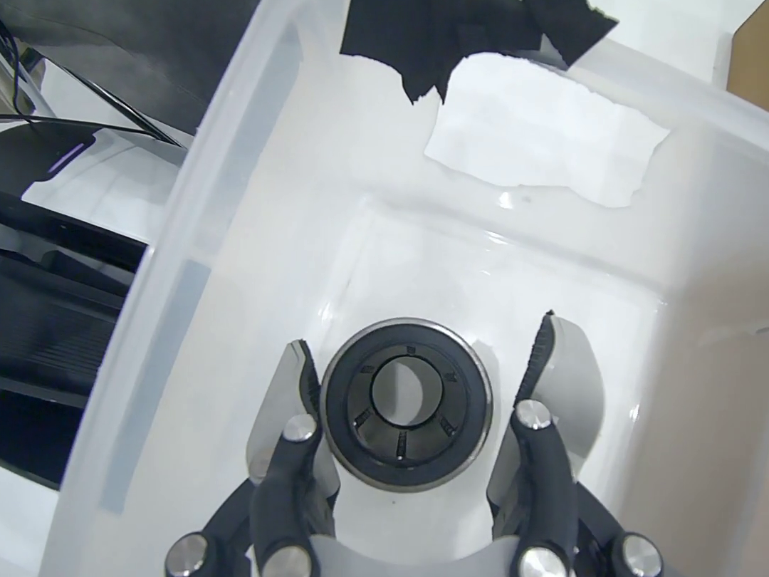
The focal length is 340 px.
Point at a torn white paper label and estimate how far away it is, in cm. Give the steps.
Pixel: (511, 124)
Opposite edges: (446, 98), (644, 173)
Size in pixels = sqrt((644 - 446)**2 + (173 - 98)**2) = 212 px
Physical size ~ 7.0 cm
Depth = focal length * physical size / size in pixels = 340 * 7.0 / 212 = 11.2 cm
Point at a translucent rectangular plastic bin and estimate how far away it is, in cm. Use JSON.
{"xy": [736, 304], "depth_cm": 13.8}
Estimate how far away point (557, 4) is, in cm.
7.6
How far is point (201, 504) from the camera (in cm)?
15.7
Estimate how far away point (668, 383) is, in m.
0.163
